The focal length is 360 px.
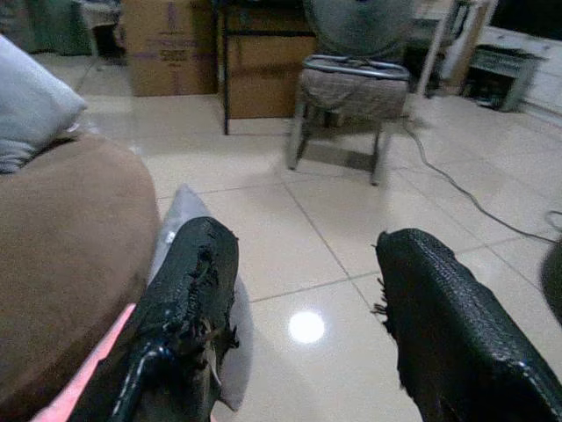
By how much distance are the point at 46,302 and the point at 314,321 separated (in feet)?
2.038

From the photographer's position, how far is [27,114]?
670 mm

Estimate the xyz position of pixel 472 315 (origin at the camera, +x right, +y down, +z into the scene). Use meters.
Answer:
(0.034, 0.018, 0.062)

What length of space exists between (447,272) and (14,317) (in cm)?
51.5

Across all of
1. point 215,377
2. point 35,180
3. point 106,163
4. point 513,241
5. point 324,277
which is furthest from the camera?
point 513,241

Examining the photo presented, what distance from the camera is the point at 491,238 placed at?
1239mm

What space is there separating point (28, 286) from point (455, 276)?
0.532 meters

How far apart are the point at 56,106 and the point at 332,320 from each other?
788 millimetres

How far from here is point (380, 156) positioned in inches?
54.71

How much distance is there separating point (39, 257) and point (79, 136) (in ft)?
1.370

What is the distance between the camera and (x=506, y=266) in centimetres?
112.7

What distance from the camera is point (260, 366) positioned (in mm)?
805

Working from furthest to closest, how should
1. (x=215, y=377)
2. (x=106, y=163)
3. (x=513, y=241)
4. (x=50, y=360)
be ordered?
(x=513, y=241), (x=106, y=163), (x=50, y=360), (x=215, y=377)

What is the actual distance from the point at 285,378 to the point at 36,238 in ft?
1.836

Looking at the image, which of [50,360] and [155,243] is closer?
[50,360]

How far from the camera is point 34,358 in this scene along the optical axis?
418 mm

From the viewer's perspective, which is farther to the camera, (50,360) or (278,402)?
(278,402)

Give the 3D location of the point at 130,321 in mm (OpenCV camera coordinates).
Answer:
(-26, 20, 63)

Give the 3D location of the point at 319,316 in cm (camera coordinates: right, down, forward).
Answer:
(10.1, 27.7, 92.6)

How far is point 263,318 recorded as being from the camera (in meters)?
0.906

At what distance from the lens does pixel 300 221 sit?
124.0cm

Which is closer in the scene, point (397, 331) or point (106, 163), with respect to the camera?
point (397, 331)

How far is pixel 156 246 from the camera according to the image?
582 mm
